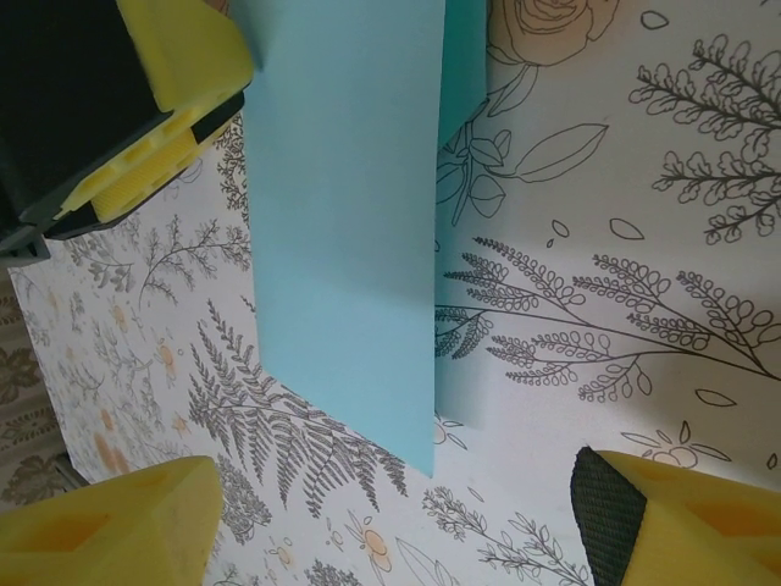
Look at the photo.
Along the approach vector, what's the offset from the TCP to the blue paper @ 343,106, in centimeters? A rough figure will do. roughly 6 cm
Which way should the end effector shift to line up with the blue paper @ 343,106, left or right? left
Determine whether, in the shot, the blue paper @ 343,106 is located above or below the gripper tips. above
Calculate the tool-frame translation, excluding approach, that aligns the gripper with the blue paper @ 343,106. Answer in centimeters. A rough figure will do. left by 1 cm, up by 6 cm
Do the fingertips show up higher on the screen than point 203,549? yes
